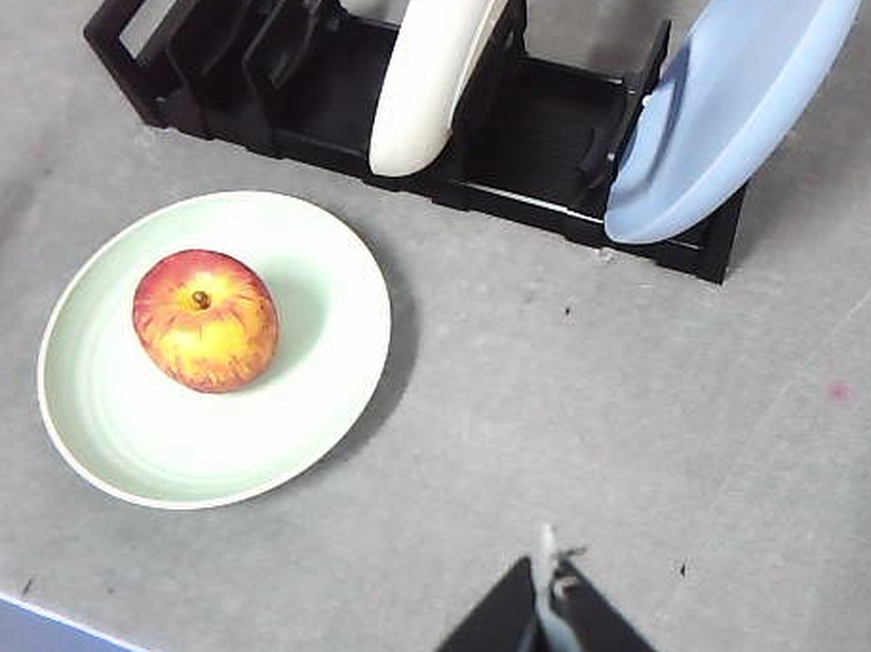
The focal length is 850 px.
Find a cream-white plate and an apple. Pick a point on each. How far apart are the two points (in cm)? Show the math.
Cream-white plate: pixel (147, 440), depth ≈ 47.7 cm
Apple: pixel (202, 306), depth ≈ 44.5 cm
Difference in the image plane ≈ 8.2 cm
Depth difference = 47.7 − 44.5 = 3.2 cm
Straight-line distance = √(difference in the image plane² + depth difference²) = √(8.2² + 3.2²) = 8.8 cm
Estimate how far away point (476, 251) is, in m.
0.523
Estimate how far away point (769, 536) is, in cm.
44.4
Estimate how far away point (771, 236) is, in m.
0.514
